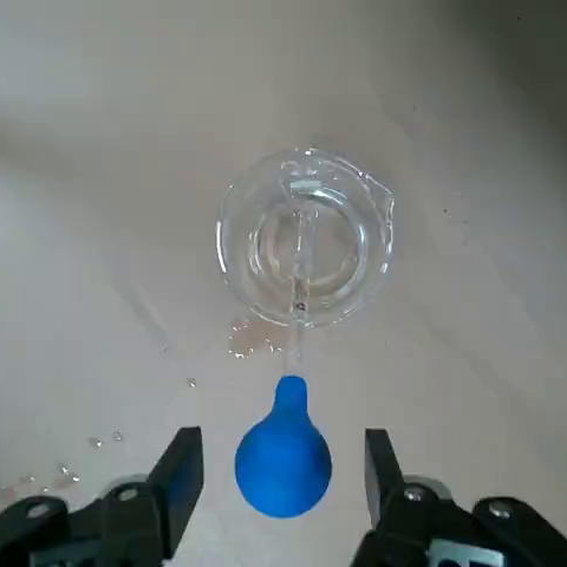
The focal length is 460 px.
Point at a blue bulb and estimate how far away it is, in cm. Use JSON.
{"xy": [284, 467], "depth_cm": 14.9}
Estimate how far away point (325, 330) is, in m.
0.354
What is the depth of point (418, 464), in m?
0.357
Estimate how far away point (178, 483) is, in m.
0.121
